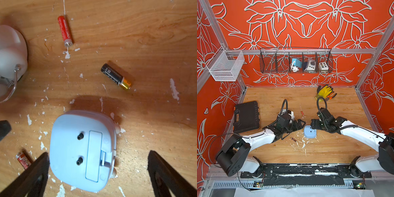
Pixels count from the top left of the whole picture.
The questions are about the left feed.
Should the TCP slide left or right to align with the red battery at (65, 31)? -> Left
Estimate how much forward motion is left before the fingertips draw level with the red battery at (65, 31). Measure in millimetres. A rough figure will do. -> Approx. 148 millimetres
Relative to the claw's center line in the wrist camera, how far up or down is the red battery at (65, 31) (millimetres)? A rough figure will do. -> Up by 90 millimetres
